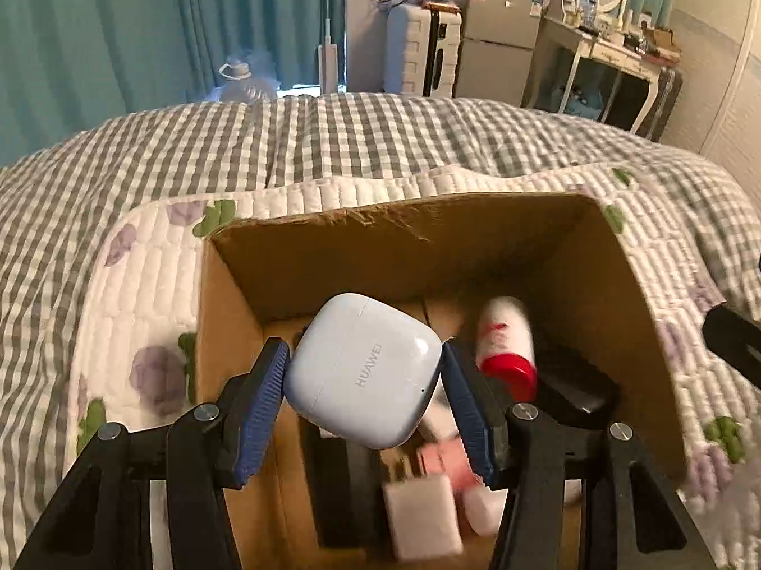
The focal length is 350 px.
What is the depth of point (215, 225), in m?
0.269
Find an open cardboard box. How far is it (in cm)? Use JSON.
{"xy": [490, 219], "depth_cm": 18.1}
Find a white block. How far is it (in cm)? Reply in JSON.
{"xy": [422, 517], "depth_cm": 15.2}
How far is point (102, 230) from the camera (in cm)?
23.7
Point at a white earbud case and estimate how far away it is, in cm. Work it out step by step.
Pixel: (363, 371)
Endpoints: (299, 341), (429, 403)
Apparent size = √((429 - 299)² + (403 - 341)²) = 144 px
Real size ≈ 4.8 cm
Distance from the camera = focal length · real size / apparent size = 350 · 4.8 / 144 = 11.7 cm
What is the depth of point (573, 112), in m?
1.571
